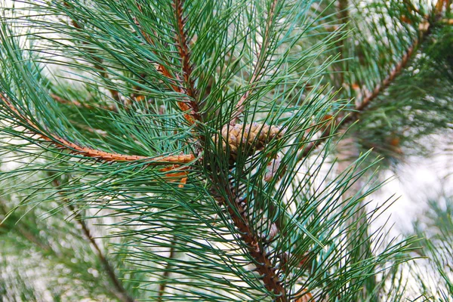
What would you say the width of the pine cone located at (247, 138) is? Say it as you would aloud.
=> twenty-seven millimetres
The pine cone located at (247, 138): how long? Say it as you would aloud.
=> sixty millimetres
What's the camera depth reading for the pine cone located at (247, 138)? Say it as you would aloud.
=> six hundred fifty-nine millimetres
